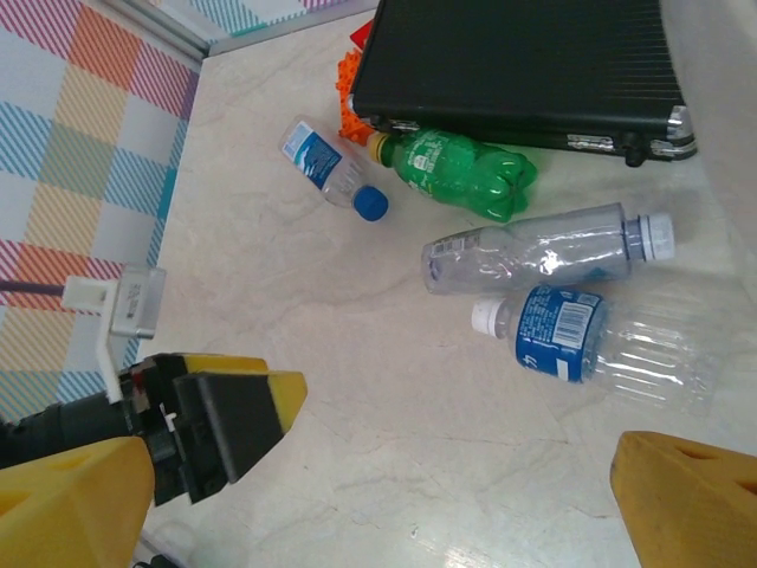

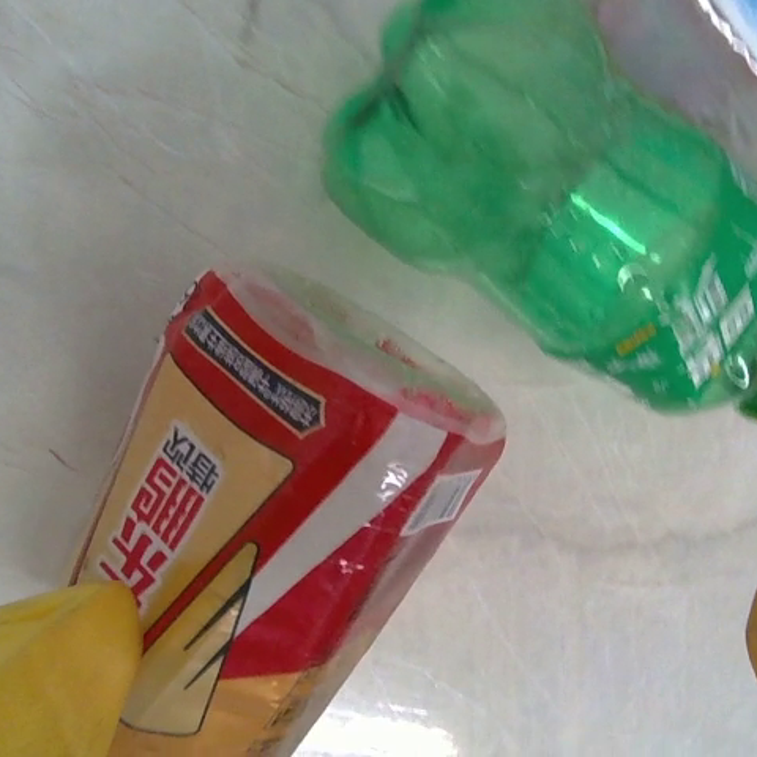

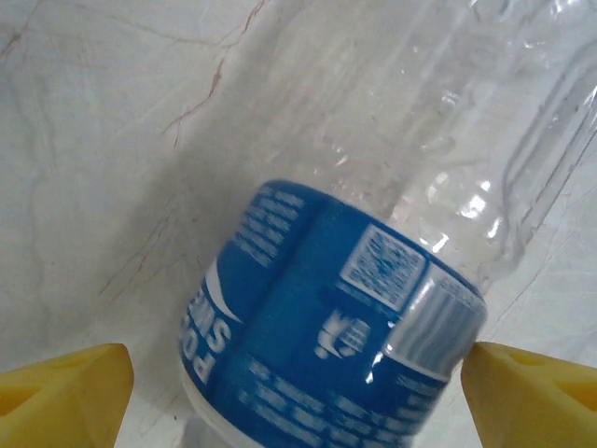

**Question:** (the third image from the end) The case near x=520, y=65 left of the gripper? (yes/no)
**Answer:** no

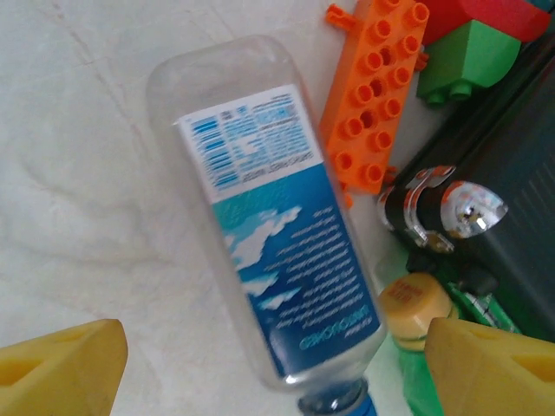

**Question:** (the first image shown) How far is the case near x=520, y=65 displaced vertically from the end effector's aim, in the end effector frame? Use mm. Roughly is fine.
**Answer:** Nudge it 67 mm up.

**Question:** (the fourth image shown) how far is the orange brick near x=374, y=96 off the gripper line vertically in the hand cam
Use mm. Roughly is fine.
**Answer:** Roughly 50 mm up.

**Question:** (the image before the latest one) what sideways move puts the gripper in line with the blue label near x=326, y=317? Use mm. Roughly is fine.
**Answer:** About 5 mm to the right.

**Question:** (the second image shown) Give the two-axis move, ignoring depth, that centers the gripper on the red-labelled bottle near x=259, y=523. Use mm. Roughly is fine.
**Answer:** 25 mm to the left and 19 mm up should do it.

